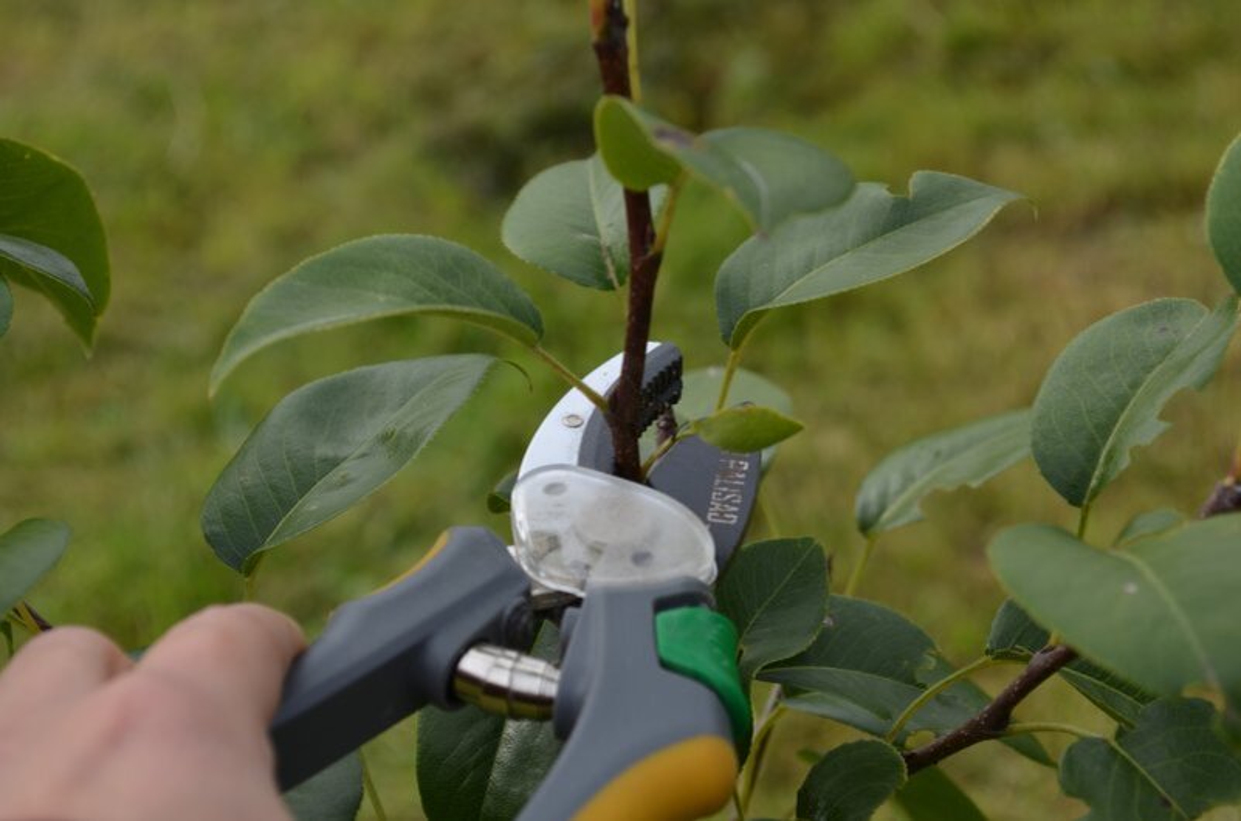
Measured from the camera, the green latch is 50.8cm away.
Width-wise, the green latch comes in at 1.4cm.
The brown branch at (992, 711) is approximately 0.7cm in width.
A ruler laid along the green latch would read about 3.5cm.
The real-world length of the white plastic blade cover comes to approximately 4.9cm.
